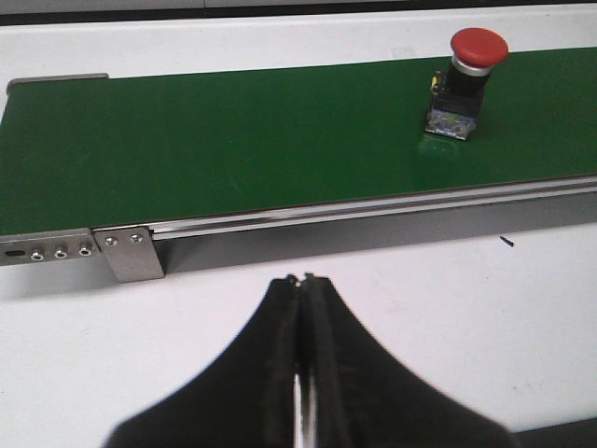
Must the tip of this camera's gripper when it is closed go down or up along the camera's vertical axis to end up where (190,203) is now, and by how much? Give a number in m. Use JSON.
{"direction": "up", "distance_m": 0.034}

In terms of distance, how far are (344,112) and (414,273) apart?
143mm

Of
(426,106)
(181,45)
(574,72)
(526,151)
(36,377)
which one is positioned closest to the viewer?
(36,377)

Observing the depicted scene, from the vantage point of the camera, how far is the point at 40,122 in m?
0.35

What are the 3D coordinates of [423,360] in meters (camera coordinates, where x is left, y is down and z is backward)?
(-0.089, 0.112, -0.333)

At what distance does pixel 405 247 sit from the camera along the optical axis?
0.39m

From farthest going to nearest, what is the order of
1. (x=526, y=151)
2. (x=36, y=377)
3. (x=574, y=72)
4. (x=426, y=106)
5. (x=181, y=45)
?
1. (x=181, y=45)
2. (x=574, y=72)
3. (x=426, y=106)
4. (x=526, y=151)
5. (x=36, y=377)

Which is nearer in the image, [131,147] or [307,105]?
[131,147]

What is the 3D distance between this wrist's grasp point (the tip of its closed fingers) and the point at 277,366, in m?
0.04

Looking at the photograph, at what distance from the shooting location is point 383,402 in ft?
0.20

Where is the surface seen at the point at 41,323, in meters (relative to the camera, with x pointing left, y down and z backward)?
(0.184, 0.084, -0.331)

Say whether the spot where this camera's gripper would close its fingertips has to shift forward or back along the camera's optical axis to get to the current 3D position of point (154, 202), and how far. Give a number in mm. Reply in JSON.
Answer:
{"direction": "forward", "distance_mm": 195}

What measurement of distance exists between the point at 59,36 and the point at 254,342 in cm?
56.0

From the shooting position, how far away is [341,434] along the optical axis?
0.05 metres

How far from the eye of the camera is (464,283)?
372 millimetres

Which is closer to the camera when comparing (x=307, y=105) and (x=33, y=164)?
(x=33, y=164)

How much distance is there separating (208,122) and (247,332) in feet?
0.97

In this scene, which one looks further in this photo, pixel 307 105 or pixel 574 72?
pixel 574 72

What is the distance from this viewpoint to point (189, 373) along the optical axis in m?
0.32

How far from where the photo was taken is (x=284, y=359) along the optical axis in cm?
7.4

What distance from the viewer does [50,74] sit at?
487 mm

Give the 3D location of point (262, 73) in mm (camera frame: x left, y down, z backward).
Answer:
(32, -114, -400)

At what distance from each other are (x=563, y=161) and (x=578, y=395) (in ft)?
0.56

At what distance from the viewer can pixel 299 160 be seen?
1.121ft

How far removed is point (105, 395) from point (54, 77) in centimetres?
25.1

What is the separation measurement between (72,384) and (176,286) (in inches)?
3.63

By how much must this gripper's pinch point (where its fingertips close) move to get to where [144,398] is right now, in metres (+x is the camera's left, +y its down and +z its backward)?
(0.102, 0.094, -0.190)
